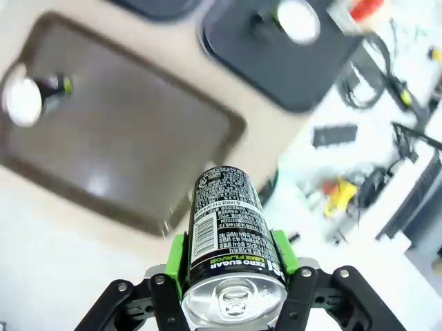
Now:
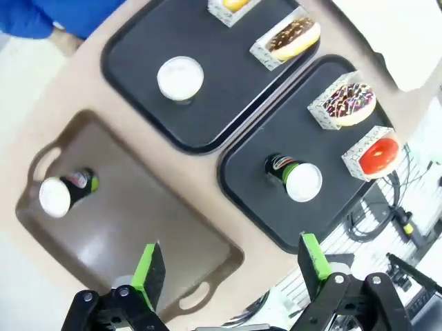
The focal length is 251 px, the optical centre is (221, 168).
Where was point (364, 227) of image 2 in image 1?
[361, 95]
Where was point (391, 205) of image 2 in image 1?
[383, 72]
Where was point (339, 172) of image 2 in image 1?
[327, 26]
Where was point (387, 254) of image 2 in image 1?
[391, 123]
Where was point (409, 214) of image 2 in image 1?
[405, 83]
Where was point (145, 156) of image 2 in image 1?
[117, 38]
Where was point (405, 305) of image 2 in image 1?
[414, 181]
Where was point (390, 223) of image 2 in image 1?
[386, 92]
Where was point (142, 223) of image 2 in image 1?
[129, 112]
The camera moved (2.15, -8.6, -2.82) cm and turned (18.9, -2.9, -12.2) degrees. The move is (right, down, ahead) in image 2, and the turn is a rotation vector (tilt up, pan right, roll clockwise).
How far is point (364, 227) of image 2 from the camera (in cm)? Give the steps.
Match in image 1: (361, 95)
Lens distortion: too large to triangulate
Depth by eye: about 65.3 cm
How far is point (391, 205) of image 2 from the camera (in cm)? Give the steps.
Match in image 1: (383, 72)
Lens distortion: too large to triangulate
Depth by eye: about 64.7 cm
